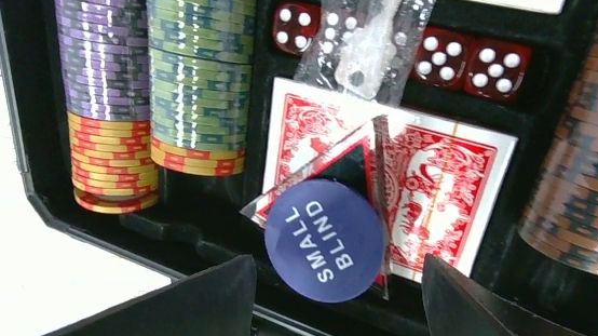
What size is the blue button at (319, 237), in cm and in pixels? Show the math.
True span ~ 4.7 cm
Endpoints: (269, 213), (380, 268)
Span in the image = sqrt((380 - 269)**2 + (268 - 213)**2) = 124 px
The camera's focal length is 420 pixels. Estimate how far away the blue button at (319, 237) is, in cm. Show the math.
Depth = focal length * true span / span in the image = 420 * 4.7 / 124 = 15.9 cm
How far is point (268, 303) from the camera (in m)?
0.171
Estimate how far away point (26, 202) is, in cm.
28.5
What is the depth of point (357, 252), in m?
0.155
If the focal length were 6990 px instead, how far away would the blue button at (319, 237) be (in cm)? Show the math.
Depth = focal length * true span / span in the image = 6990 * 4.7 / 124 = 264.9 cm
